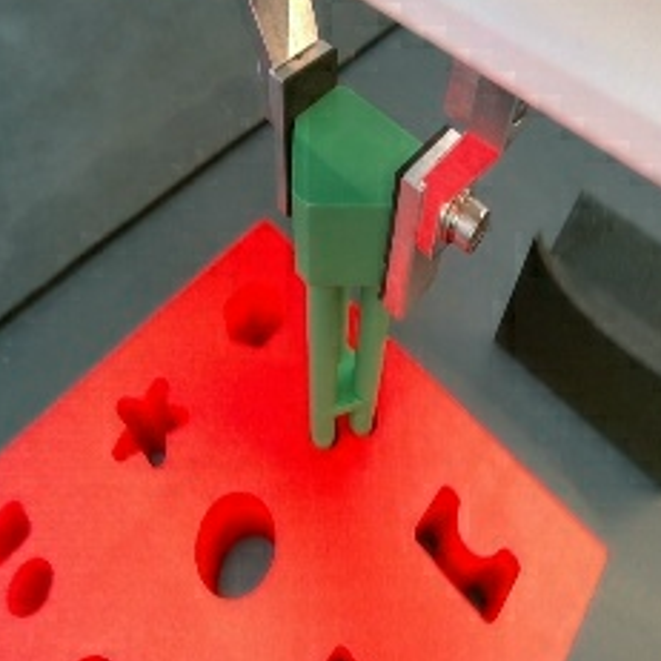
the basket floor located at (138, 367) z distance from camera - not in the image
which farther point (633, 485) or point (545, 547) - point (633, 485)
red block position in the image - (167, 545)
